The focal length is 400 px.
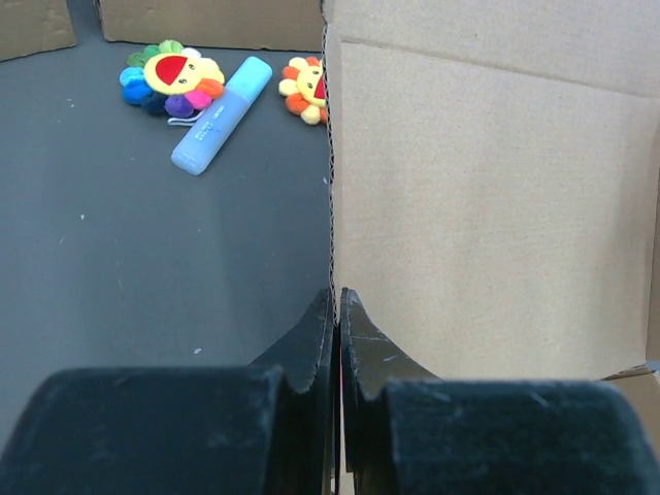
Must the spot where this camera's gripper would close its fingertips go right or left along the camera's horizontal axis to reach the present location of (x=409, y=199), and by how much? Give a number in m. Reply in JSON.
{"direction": "right", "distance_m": 0.033}

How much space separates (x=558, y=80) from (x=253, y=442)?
253mm

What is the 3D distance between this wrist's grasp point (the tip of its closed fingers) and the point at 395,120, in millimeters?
84

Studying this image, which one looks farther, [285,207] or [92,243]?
[285,207]

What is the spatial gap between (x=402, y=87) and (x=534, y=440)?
0.556 ft

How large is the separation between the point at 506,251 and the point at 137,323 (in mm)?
211

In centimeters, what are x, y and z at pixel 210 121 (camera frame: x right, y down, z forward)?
(-8.8, -9.0, 28.4)

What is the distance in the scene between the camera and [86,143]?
25.8 cm

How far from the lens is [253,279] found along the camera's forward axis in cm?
26.4

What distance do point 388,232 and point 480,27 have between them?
10.7cm

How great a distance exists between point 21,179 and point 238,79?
16.0cm

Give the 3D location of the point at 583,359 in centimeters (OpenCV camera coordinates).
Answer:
(15.8, 7.1, 25.4)

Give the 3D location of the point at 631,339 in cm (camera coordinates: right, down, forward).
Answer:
(20.3, 6.3, 27.3)

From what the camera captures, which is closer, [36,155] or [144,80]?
[36,155]

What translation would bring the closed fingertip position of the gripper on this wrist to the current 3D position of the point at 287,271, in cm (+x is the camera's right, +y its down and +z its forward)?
(-3.4, -0.3, 12.7)

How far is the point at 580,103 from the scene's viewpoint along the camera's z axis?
0.760 ft

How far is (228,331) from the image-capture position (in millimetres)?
245

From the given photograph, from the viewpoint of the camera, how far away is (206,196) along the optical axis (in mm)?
276

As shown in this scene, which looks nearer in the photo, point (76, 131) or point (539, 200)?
point (539, 200)

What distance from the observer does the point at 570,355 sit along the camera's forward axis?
0.818 ft

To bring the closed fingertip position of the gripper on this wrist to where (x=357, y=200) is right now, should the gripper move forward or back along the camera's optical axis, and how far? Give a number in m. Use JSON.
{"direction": "forward", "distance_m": 0.021}

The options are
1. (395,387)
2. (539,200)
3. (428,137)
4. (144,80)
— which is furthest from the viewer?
(144,80)

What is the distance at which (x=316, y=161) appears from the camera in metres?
0.325

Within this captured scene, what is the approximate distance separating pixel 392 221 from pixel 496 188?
2.77 inches

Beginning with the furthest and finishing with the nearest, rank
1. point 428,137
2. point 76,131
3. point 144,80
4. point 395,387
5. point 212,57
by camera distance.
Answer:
point 212,57, point 144,80, point 76,131, point 428,137, point 395,387

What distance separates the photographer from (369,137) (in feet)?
0.561

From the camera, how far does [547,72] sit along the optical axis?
214mm
